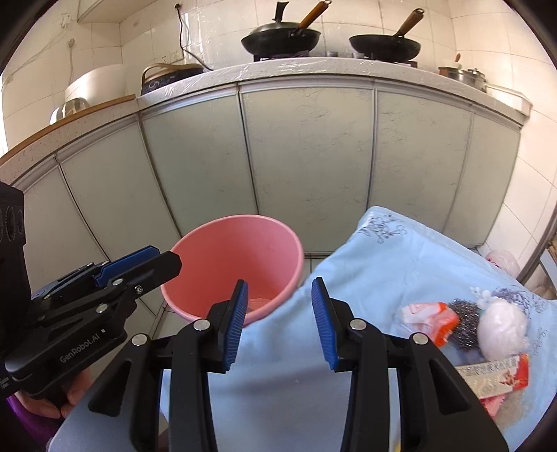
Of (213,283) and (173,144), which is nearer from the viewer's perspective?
(213,283)

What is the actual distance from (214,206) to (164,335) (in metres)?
0.54

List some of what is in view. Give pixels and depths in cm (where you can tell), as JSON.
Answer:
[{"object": "pink bucket", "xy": [237, 264], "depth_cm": 43.7}, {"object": "white crumpled ball", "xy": [501, 330]}, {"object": "silver-red wrapper", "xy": [494, 379]}, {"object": "steel scourer", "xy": [467, 323]}, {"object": "orange-white wrapper", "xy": [428, 320], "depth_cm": 15.9}, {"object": "light blue cloth", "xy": [383, 278], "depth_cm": 26.0}]

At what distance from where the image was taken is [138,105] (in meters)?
0.53

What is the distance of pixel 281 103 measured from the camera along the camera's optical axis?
53.8cm

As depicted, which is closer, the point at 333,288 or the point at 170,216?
the point at 333,288

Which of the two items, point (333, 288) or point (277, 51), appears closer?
point (333, 288)

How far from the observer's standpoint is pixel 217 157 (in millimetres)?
659

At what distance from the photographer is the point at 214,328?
7.7cm

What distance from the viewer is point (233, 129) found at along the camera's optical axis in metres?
0.60

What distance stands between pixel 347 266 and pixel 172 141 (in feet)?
2.21

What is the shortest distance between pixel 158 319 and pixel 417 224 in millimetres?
885

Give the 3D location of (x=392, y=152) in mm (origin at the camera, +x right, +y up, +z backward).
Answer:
(362, 244, -584)

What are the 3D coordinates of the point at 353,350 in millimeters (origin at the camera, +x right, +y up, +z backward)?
(27, -44, -66)

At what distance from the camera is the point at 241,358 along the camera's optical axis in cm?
19.4

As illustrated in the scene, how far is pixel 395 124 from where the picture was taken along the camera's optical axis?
526mm

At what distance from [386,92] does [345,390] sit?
2.238ft

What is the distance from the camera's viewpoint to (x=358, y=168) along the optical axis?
638 mm
